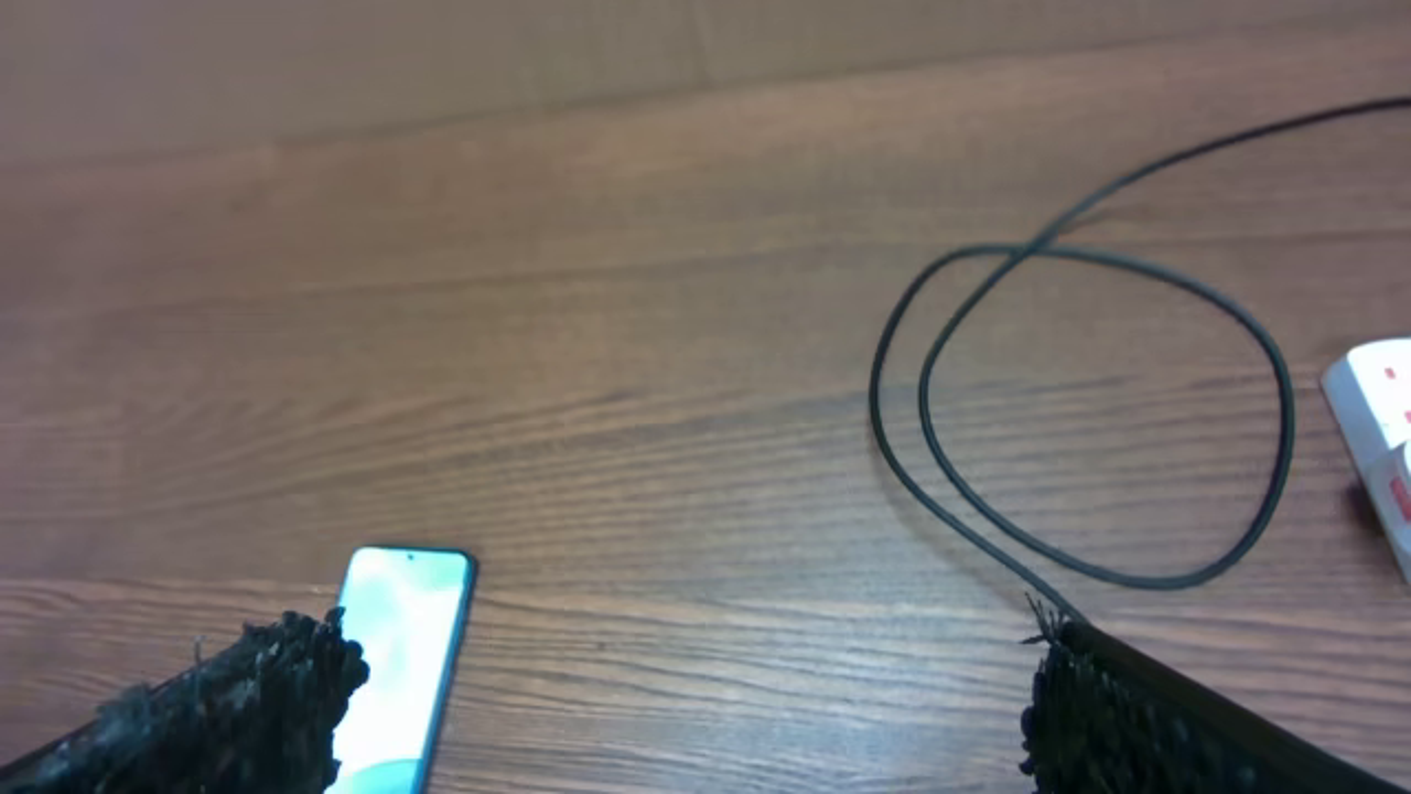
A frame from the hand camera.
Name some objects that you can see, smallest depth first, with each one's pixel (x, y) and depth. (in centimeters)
1. white power strip: [1368, 391], 32.0 cm
2. white smartphone: [406, 609], 37.6 cm

